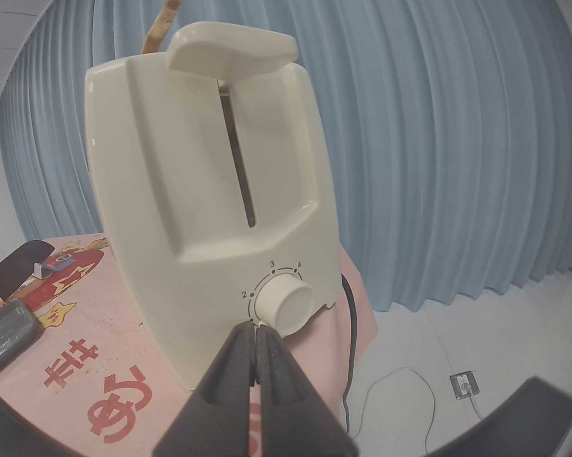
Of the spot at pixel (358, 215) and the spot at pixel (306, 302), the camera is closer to the spot at pixel (306, 302).
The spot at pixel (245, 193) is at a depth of 89 mm.
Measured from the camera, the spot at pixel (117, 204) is 54 mm away.
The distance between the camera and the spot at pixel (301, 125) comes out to 98 mm.
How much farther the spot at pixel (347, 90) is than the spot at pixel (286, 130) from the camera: 555 mm.
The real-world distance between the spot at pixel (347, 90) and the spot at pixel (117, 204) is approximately 834 mm.
